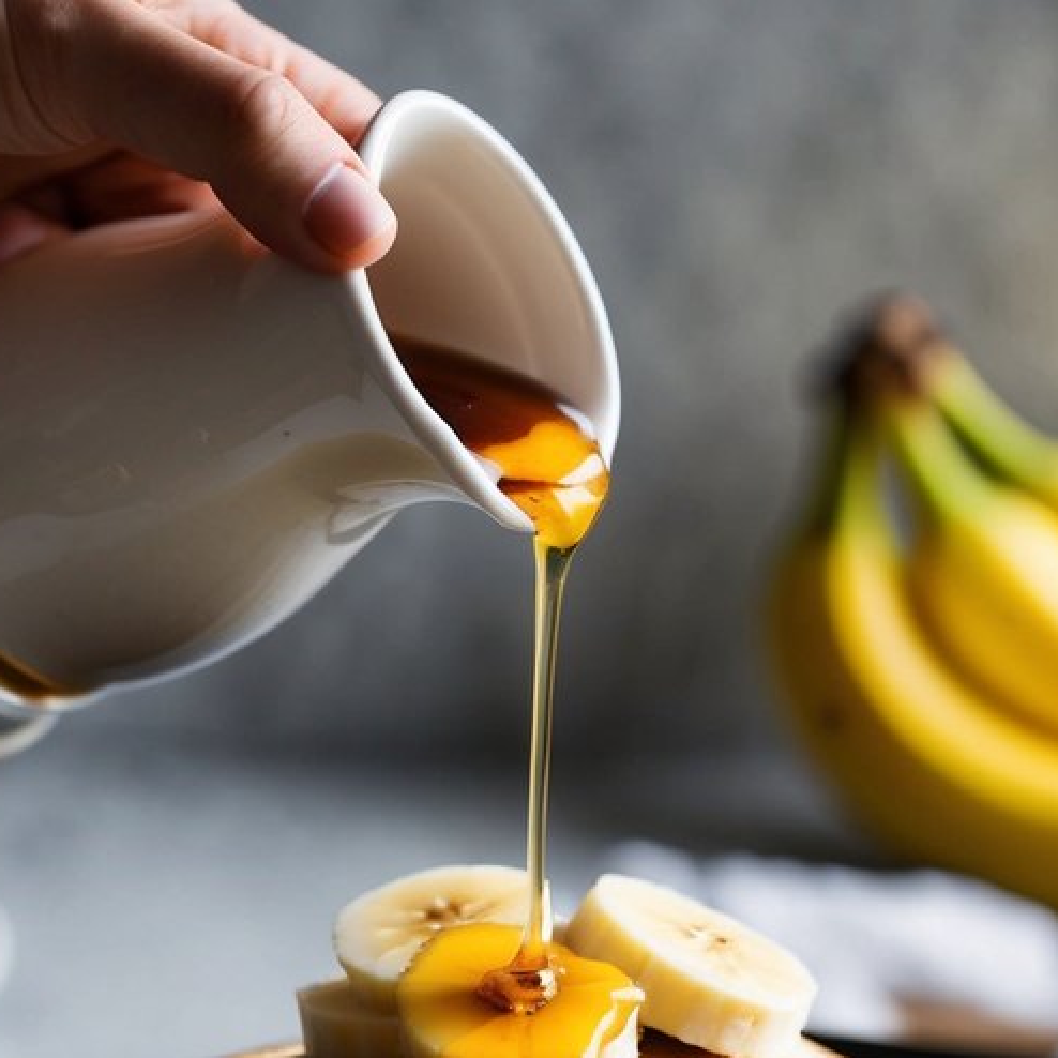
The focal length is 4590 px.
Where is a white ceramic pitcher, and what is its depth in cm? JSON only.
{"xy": [155, 442], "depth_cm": 60.2}
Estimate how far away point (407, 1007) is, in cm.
60.2
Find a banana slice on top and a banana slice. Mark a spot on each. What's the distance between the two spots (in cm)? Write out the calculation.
Banana slice on top: pixel (694, 969), depth ≈ 61.0 cm
Banana slice: pixel (519, 1039), depth ≈ 59.0 cm
Gap across the image ≈ 2.5 cm
Depth gap = 61.0 − 59.0 = 2.0 cm
Distance = √(gap across the image² + depth gap²) = √(2.5² + 2.0²) = 3.2 cm
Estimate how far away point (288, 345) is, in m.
0.583
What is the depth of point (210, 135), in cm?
59.7
